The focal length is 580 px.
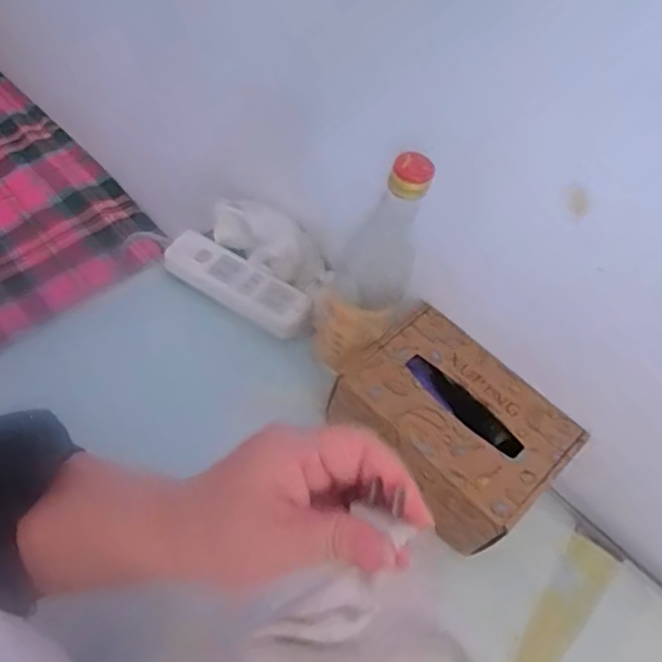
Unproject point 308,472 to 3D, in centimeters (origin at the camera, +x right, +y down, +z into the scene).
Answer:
(-1.1, 6.2, 25.9)

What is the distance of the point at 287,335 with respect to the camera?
2.063 ft

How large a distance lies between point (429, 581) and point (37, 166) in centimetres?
89.2

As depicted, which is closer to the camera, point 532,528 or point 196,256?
point 532,528

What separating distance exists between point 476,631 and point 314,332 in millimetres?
311

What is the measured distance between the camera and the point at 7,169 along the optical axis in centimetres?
96.3

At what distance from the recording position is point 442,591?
53.0 cm

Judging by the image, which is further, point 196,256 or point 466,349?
point 196,256

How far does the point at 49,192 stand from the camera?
948 mm

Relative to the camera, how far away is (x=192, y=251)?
641 mm

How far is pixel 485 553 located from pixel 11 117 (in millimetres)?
1055

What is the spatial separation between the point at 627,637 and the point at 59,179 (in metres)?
0.997

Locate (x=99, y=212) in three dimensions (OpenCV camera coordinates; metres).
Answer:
(-0.390, -0.200, 0.943)

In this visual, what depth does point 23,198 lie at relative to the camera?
94.4 cm

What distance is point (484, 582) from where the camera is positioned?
1.766 ft

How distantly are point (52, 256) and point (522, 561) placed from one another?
31.18 inches

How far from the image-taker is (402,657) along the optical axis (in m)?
0.479

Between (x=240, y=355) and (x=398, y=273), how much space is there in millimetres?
215

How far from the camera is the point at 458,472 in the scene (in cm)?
49.2

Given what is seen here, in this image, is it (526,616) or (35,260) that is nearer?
(526,616)

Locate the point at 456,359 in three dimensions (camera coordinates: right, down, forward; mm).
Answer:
(113, 26, 554)

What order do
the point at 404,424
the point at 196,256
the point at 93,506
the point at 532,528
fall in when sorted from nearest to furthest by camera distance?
1. the point at 93,506
2. the point at 404,424
3. the point at 532,528
4. the point at 196,256

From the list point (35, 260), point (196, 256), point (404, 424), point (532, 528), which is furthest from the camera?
point (35, 260)
